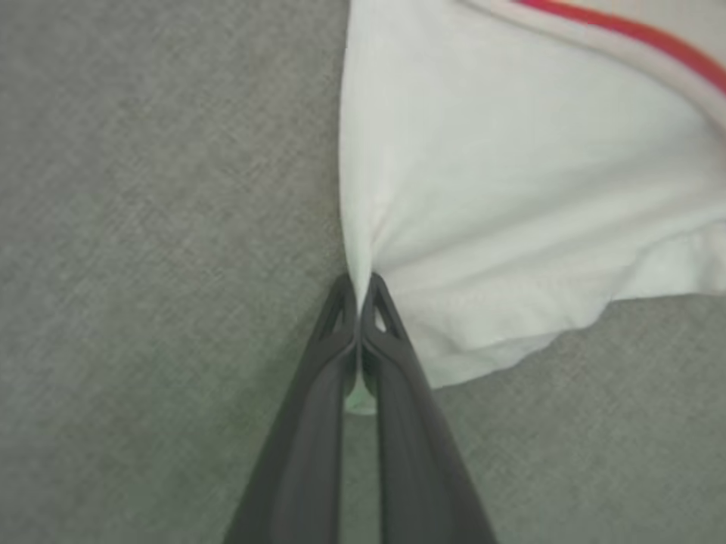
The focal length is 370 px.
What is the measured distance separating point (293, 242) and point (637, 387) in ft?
0.37

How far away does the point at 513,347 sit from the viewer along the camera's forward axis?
0.10 meters

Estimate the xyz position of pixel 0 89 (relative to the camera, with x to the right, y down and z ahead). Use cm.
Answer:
(-10.4, -5.3, 9.4)

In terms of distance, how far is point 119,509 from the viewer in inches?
4.01

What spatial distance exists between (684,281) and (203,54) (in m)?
0.15

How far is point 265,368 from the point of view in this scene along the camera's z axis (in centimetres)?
10.2

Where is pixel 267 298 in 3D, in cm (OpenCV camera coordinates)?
(-2.7, 0.7, 10.1)

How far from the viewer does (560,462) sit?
11.3 centimetres

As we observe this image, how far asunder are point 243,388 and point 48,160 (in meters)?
0.09

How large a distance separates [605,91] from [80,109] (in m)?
0.15

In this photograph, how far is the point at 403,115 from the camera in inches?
4.00

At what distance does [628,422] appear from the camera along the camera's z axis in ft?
0.38

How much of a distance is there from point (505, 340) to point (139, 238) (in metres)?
0.10

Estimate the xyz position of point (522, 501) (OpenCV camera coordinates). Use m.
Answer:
(0.048, 0.069, 0.113)

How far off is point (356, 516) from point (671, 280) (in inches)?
4.50

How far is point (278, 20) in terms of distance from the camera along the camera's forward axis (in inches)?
3.86

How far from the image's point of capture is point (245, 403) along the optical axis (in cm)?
10.2

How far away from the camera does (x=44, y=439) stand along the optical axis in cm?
9.9
